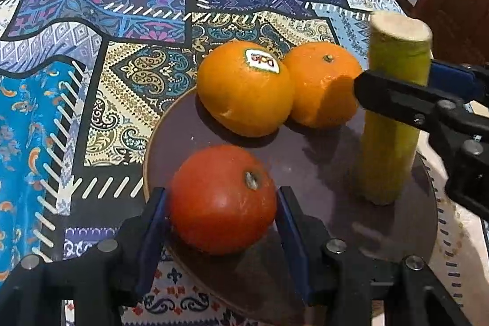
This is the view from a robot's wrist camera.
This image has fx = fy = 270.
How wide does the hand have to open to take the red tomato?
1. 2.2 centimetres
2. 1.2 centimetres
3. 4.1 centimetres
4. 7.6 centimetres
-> 3
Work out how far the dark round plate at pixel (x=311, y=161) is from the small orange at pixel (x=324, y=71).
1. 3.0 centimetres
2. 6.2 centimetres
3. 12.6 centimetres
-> 2
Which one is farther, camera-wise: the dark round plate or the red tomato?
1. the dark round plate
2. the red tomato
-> 1
